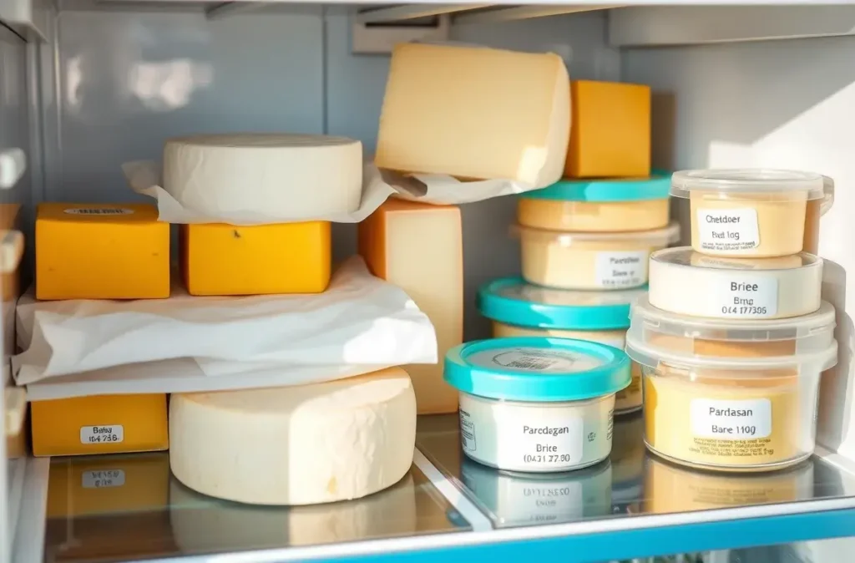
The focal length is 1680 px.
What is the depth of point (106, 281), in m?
1.09
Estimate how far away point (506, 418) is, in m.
1.07
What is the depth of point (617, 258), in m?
1.21
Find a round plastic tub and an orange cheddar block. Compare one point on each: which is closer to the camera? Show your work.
Round plastic tub: at (729, 407), depth ≈ 105.9 cm
Orange cheddar block: at (423, 278), depth ≈ 117.0 cm
Comparison: 105.9 < 117.0
Closer to the camera: round plastic tub
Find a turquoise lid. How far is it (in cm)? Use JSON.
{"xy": [536, 368], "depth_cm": 110.2}
